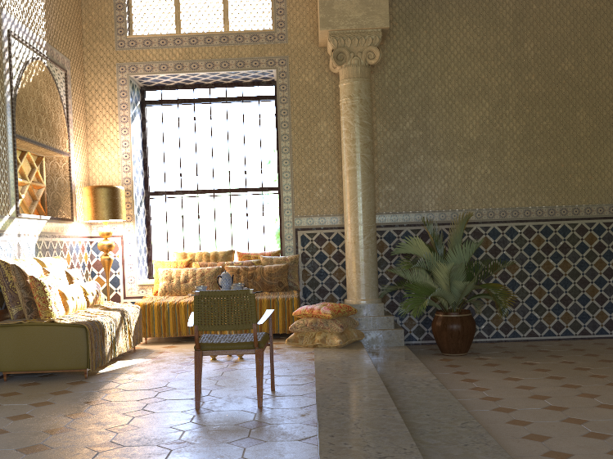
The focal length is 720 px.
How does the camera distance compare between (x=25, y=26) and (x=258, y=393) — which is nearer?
(x=258, y=393)

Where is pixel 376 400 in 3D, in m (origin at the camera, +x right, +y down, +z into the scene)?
(0.72, 1.78, 7.46)

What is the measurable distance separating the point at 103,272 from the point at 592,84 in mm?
9934

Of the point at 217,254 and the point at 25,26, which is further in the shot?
the point at 217,254

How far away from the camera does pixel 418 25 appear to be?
13.9 meters

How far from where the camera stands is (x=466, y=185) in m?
13.8

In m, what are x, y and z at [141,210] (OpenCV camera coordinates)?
(-3.29, -0.37, 14.39)

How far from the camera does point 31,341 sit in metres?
9.17

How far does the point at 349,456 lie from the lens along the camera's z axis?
553cm

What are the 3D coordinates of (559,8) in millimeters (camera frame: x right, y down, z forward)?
(4745, -4140, 13889)

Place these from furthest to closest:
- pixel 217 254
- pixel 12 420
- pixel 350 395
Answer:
pixel 217 254, pixel 350 395, pixel 12 420

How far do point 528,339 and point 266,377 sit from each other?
6.76 m

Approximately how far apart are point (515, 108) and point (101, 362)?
8.92 m

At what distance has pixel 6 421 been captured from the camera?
7026mm

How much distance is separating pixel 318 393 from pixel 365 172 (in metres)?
5.87

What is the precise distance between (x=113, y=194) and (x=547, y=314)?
27.4 ft

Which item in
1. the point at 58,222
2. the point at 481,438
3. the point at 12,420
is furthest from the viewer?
the point at 58,222

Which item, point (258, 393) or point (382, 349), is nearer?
point (258, 393)

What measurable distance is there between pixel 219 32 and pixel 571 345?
8707 millimetres

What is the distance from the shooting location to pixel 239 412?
709 cm

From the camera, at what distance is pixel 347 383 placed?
8.41 metres

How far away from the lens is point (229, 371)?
9513mm

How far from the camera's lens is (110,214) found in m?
12.7
